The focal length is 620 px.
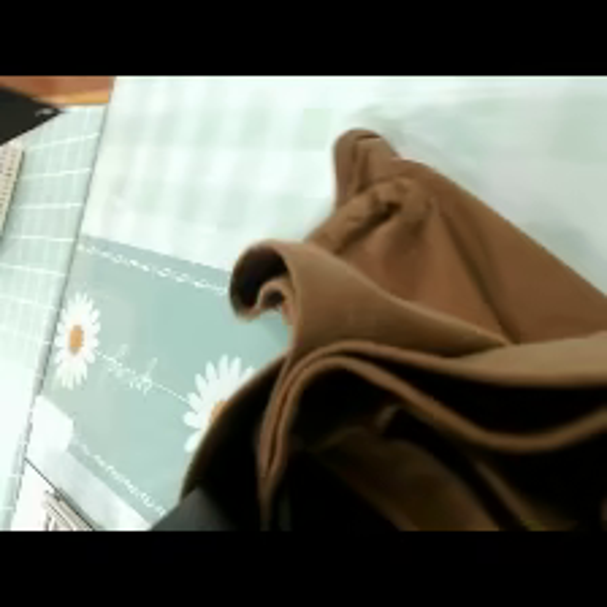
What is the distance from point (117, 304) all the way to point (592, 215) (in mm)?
533

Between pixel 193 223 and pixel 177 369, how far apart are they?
15.5 centimetres

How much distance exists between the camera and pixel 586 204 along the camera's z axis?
369mm

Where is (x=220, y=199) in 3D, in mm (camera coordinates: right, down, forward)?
(-43, -139, 624)

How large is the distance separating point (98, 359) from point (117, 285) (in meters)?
0.094

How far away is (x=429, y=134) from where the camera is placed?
45.6cm

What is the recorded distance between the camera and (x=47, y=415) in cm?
85.3

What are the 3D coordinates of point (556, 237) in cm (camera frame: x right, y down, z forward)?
(17.7, -6.1, 37.7)

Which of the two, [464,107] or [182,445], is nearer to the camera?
[464,107]

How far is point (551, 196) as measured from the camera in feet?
1.260

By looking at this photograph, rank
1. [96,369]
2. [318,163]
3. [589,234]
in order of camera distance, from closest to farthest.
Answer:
[589,234], [318,163], [96,369]

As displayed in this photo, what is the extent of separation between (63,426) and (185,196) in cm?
35.5

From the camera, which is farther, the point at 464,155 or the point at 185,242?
the point at 185,242

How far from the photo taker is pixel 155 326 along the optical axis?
0.683m

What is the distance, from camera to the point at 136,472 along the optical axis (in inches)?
26.54

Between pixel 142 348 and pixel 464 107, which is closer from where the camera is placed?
pixel 464 107

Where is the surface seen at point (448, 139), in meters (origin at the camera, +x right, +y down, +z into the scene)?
(0.132, -0.141, 0.444)

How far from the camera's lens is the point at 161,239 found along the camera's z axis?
0.696m

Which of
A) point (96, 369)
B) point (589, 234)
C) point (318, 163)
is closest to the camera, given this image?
point (589, 234)

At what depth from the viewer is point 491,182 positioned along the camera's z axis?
41.3cm

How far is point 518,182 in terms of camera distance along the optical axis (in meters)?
0.400

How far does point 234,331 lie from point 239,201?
128mm

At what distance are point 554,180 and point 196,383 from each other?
1.203 ft
